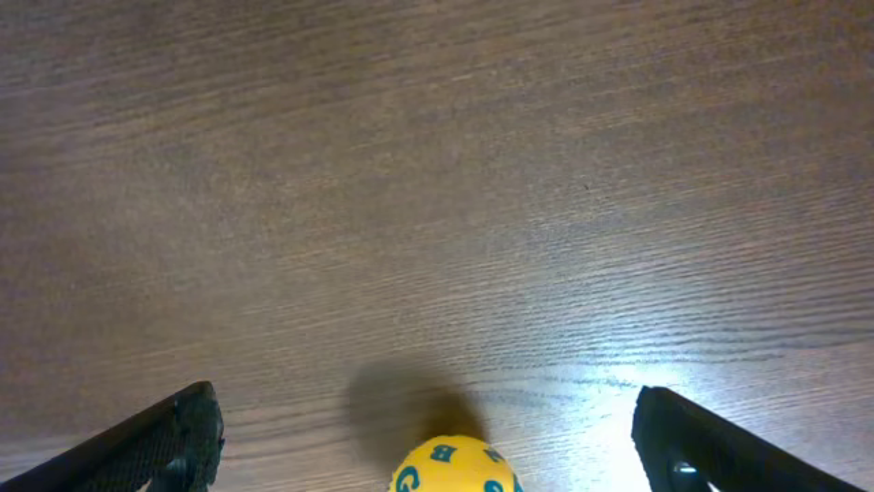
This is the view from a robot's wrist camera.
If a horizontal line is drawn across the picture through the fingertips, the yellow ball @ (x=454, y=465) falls below it.
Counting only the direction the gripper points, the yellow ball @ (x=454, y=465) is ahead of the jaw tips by 2.5 inches.
